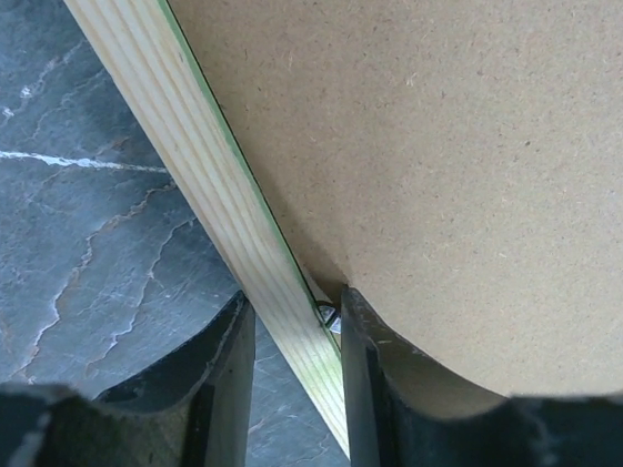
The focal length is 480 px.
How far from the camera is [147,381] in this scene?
79 mm

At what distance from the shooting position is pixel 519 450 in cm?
3.2

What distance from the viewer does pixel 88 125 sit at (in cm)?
11.6

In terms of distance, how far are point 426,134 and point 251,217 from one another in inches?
2.09

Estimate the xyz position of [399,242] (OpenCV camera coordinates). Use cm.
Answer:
(2.8, 0.3, 15.3)

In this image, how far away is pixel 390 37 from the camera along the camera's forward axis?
115mm

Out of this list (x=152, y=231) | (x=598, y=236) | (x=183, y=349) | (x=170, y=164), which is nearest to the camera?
(x=183, y=349)

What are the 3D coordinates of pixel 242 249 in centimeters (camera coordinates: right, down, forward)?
(-1.9, 0.4, 13.2)

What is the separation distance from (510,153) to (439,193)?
2.3 cm

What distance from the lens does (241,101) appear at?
0.386 ft

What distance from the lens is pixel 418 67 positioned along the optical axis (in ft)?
0.397

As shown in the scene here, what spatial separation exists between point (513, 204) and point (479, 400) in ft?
0.324

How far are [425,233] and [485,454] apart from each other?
0.391 ft

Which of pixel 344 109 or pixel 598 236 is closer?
pixel 344 109

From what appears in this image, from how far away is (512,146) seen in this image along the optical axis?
0.140 meters

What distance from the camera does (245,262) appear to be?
135mm

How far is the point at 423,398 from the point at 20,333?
134mm

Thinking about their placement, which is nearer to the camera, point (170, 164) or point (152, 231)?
point (170, 164)

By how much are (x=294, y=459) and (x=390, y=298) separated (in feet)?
0.347

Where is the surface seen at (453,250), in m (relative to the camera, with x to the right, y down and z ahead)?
(0.047, 0.005, 0.159)

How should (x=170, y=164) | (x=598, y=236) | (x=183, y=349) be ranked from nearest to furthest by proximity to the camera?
(x=183, y=349)
(x=170, y=164)
(x=598, y=236)

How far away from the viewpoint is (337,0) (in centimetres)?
10.9
